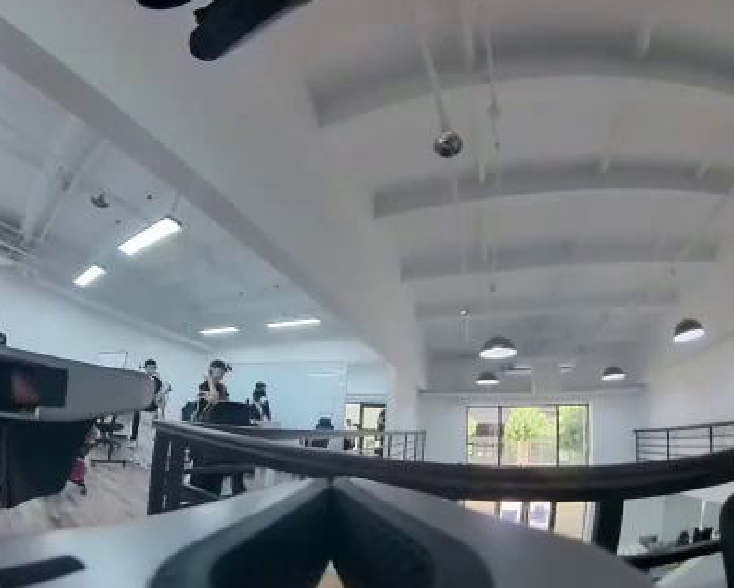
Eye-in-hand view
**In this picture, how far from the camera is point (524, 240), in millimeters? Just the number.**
3954

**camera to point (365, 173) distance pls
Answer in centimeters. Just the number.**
321.0

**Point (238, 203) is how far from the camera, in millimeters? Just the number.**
1479

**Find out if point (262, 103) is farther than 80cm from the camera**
Yes

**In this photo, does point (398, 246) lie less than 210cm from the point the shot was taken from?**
No

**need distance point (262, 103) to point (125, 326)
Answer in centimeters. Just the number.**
536.9

